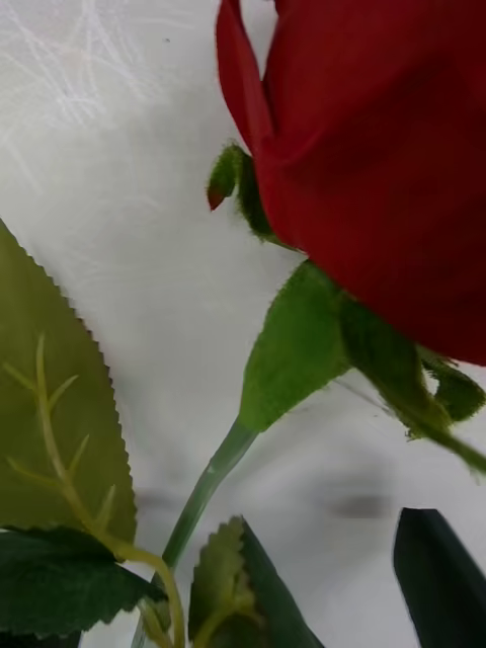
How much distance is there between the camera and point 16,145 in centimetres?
8.9

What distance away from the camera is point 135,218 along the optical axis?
92mm

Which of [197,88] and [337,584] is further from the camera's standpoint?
[337,584]

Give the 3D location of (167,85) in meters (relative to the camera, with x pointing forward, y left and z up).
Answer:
(0.084, 0.015, 0.051)

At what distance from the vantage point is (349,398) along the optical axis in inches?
3.97

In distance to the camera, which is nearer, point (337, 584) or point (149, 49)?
point (149, 49)

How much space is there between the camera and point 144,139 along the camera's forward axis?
8.7 cm

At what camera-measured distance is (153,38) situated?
0.267ft

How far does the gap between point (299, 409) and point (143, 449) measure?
44 millimetres

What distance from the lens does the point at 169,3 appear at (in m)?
0.080

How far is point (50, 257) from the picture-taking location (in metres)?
0.096

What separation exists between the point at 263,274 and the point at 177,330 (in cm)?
2.5

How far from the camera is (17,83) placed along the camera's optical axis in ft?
0.281

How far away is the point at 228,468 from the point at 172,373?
31mm

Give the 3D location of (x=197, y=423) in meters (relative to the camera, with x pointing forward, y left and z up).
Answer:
(0.106, 0.011, -0.026)

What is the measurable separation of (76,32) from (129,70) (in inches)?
0.50

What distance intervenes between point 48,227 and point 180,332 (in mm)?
40

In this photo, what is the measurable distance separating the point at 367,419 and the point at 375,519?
0.032 metres

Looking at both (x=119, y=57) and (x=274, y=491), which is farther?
(x=274, y=491)

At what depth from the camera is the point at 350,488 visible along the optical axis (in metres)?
0.108

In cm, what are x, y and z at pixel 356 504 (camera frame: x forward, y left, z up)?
(11.0, -3.3, -5.0)
